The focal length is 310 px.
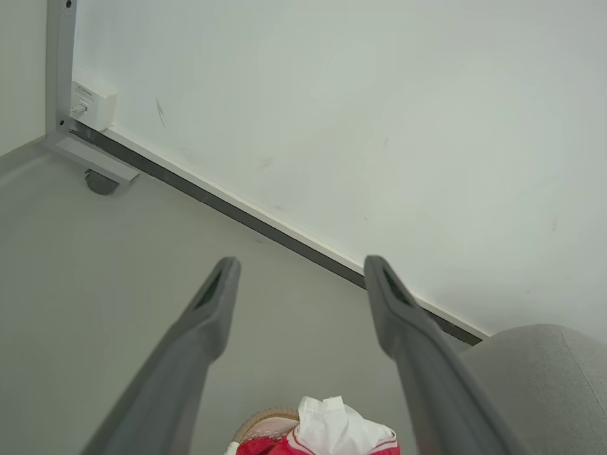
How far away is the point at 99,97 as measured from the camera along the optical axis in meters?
0.640

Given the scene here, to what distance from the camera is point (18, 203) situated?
553mm

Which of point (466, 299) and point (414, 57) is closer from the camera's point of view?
point (414, 57)

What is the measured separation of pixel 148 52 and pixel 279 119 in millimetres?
298

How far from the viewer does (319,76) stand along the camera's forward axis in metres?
0.606

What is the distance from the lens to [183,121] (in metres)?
0.694

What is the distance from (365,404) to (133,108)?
82.8 centimetres

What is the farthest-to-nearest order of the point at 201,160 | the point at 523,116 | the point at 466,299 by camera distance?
the point at 466,299 → the point at 201,160 → the point at 523,116

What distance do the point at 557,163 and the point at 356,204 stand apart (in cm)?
41.0

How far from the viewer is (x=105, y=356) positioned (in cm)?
45.7

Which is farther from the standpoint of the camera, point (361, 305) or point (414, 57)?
point (361, 305)

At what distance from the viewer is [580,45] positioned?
1.688 ft

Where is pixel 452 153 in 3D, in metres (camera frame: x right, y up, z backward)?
(0.307, 0.153, -0.645)

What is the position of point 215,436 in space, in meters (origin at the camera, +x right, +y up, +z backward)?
(-0.138, -0.328, -0.456)

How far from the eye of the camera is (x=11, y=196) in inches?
21.82

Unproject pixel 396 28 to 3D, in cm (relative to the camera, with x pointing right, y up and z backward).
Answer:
(16.1, 34.7, -54.6)

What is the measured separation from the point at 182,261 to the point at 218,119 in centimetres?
32.1

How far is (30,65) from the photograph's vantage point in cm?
47.9

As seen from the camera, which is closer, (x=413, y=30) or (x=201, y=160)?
(x=413, y=30)

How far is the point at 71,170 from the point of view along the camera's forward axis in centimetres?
66.4

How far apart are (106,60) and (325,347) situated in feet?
2.567

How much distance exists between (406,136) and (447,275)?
1.313 feet

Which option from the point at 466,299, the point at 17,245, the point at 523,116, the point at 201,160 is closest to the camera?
the point at 17,245
